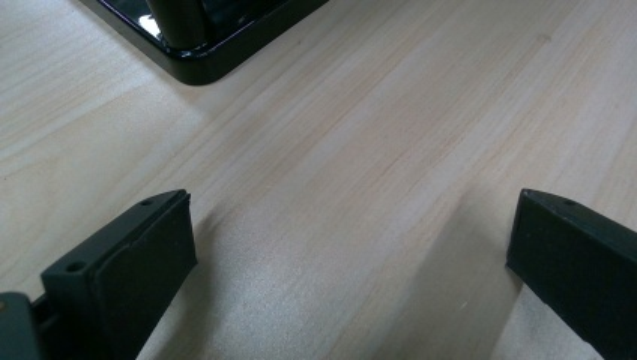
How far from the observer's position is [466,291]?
94 millimetres

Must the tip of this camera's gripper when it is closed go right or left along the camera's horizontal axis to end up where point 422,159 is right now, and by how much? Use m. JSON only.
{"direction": "right", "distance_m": 0.026}

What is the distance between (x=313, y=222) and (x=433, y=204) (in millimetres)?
39

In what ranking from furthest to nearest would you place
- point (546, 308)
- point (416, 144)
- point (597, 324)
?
point (416, 144) > point (546, 308) > point (597, 324)

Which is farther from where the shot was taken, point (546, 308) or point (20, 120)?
point (20, 120)

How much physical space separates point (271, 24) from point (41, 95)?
0.093 meters

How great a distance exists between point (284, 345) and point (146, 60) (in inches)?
4.73

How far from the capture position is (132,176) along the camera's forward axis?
4.29 inches

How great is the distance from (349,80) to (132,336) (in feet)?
0.351

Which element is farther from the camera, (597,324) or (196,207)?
(196,207)

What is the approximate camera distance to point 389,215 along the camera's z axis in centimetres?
10.4

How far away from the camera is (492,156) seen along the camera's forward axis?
113 millimetres

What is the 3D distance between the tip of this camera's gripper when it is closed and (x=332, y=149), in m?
0.019

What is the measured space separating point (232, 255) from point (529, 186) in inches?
3.91

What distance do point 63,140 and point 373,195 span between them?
4.35 inches

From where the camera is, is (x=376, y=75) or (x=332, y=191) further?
(x=376, y=75)

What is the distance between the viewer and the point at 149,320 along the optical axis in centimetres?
6.6

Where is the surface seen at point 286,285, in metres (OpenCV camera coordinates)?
(-0.009, 0.030, 0.094)

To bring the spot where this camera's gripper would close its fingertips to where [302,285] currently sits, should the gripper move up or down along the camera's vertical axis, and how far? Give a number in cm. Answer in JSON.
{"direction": "down", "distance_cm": 2.3}

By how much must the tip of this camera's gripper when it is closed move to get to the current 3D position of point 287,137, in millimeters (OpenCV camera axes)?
(-21, -23, 3)

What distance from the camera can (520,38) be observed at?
0.140 metres

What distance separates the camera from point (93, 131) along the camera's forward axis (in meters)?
0.117

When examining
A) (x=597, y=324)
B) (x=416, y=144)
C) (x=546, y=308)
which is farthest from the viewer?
(x=416, y=144)

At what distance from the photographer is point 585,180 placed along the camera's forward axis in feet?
0.359

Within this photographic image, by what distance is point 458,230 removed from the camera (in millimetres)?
102

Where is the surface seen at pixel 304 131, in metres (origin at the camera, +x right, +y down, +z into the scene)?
(-0.005, -0.018, 0.117)

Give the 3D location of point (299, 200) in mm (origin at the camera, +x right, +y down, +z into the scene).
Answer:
(-6, 6, 106)
